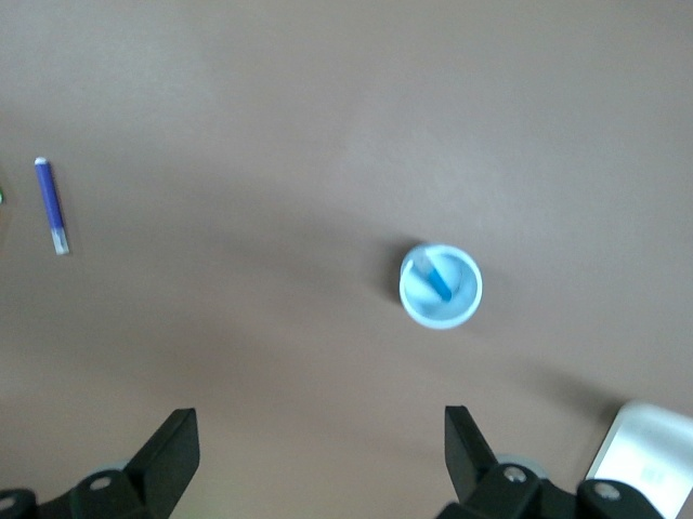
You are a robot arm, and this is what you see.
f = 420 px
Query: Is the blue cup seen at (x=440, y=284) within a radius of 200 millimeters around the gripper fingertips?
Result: No
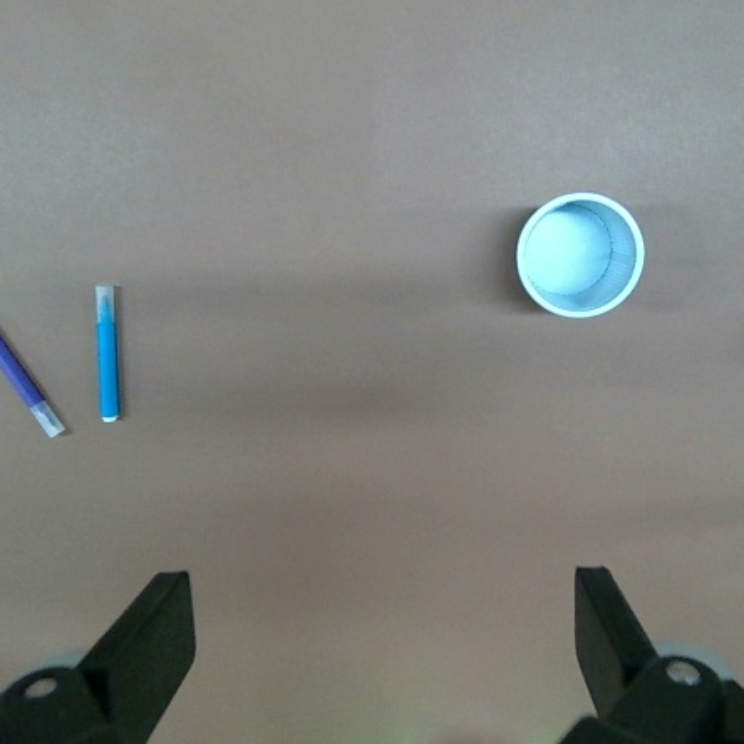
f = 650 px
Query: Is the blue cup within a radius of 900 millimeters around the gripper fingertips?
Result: Yes
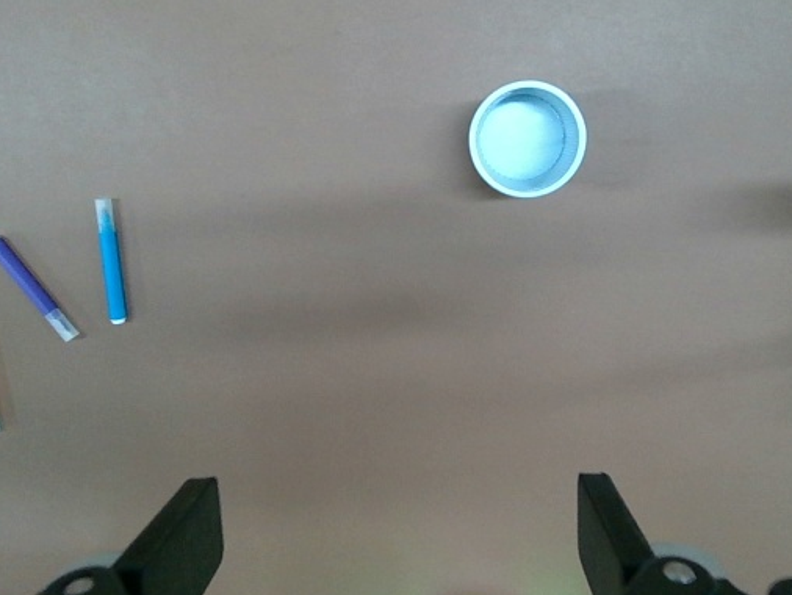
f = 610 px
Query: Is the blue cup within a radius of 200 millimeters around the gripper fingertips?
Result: No
